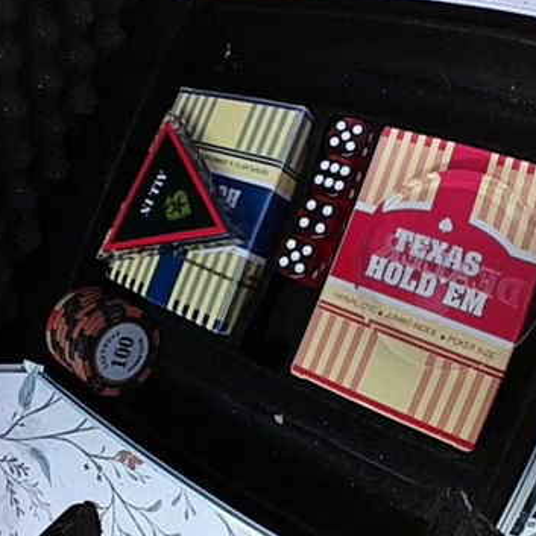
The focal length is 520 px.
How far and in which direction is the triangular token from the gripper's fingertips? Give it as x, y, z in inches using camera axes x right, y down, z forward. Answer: (-1.4, -2.9, 4.0)
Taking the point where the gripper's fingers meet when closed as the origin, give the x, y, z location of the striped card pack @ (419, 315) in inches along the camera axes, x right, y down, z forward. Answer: (1.8, -1.5, 2.3)
